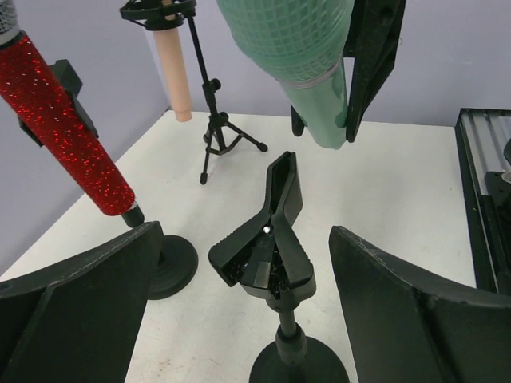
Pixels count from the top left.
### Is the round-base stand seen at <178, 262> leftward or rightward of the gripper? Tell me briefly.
Confirmed: left.

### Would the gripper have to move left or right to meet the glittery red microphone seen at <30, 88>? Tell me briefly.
Left, I think.

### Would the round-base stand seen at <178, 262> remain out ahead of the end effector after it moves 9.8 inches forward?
no

